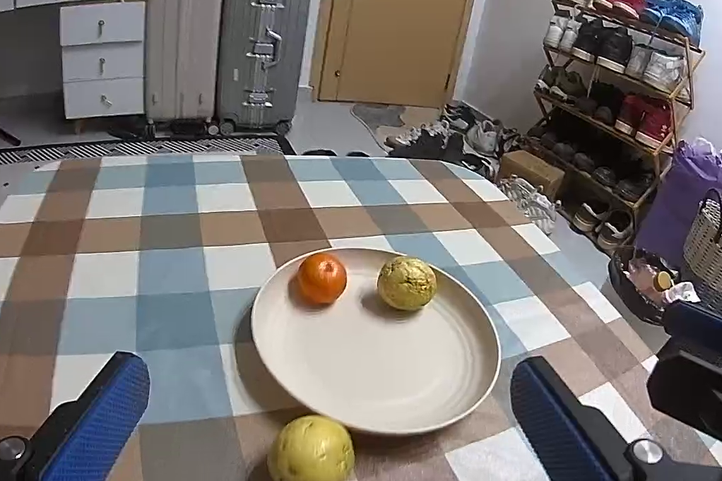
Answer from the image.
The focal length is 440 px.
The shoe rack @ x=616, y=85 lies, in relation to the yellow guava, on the right side of it in the image.
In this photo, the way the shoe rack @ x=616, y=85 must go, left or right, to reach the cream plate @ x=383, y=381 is left.
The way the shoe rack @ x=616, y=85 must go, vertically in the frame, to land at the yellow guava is down.
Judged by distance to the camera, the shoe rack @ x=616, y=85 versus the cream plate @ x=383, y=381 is farther.
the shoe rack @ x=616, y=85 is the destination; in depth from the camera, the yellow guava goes farther
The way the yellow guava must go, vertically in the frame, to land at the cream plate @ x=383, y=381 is down.
